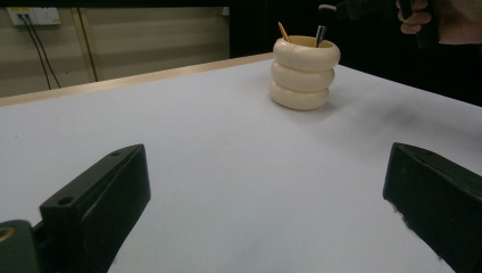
- open gripper how much for the cream ribbed holder at column 305, row 63? Reply in plain English.
- Looks like 9.7 centimetres.
- What's the range from the camera to the cream ribbed holder at column 305, row 63? Reply in plain English.
- The depth is 35.3 centimetres.
